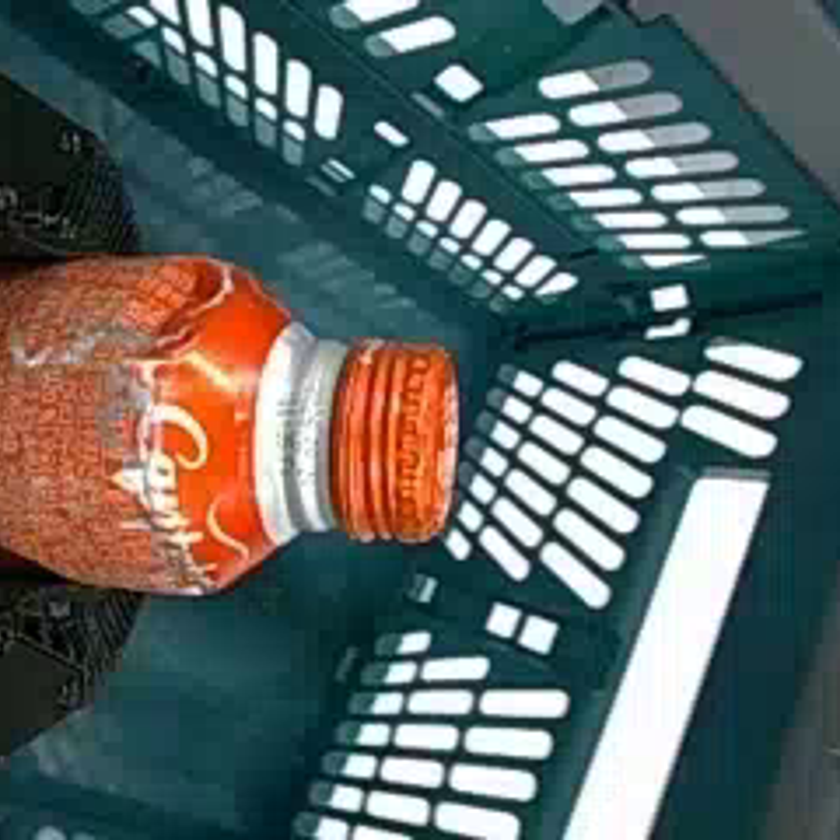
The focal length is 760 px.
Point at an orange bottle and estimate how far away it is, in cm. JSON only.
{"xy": [89, 414], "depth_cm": 12.7}
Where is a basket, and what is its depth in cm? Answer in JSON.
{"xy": [698, 201], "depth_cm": 24.2}
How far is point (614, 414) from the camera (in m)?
0.300
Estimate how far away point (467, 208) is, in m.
0.304
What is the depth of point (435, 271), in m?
0.365
